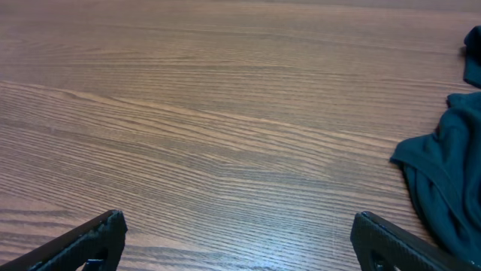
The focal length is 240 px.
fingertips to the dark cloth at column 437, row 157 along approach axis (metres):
0.127
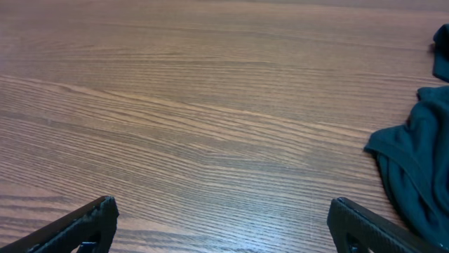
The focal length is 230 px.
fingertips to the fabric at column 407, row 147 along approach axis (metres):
0.127
